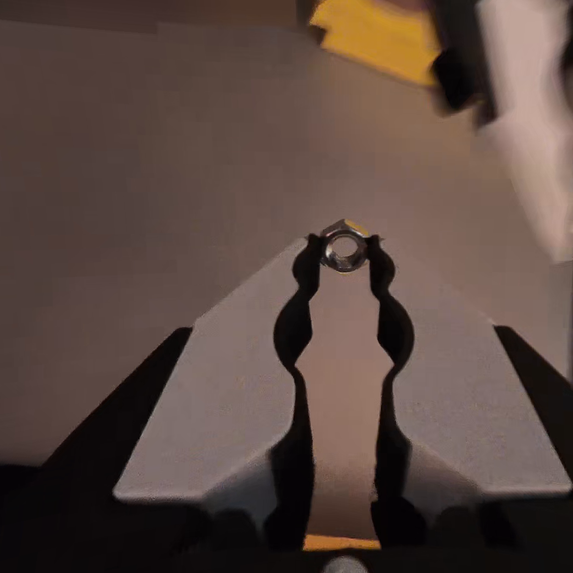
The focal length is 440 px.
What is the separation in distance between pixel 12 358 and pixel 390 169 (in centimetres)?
31.1

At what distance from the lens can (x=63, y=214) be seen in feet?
1.05

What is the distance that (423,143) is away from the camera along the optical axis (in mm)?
398

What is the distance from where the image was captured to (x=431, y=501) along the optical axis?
6.8 centimetres

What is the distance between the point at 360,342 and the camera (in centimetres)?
35.8

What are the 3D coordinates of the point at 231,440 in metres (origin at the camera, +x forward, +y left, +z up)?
(0.074, 0.008, -0.025)

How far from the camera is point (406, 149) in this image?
15.45 inches

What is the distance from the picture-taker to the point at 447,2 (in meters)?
0.14

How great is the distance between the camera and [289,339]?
101 mm

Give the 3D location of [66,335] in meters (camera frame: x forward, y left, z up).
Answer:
(0.312, 0.136, -0.031)

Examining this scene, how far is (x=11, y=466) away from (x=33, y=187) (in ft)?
0.57

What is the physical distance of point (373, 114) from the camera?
0.39 meters

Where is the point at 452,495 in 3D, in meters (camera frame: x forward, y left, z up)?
(0.064, -0.025, -0.031)

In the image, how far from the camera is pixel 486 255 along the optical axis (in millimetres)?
398
